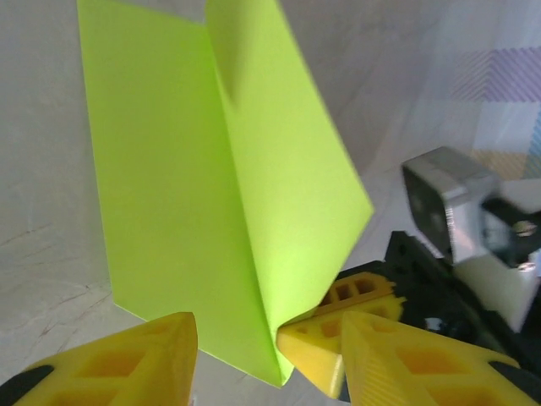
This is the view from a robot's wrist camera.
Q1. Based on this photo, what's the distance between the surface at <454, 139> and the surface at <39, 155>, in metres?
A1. 0.492 metres.

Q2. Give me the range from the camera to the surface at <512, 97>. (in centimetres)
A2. 58.2 centimetres.

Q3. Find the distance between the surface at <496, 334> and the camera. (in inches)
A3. 5.7 inches.

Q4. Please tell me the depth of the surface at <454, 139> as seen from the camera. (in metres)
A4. 0.454 metres.

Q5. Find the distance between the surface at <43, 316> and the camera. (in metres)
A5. 0.100 metres.

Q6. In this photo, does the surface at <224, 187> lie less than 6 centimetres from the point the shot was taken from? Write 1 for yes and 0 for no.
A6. 0

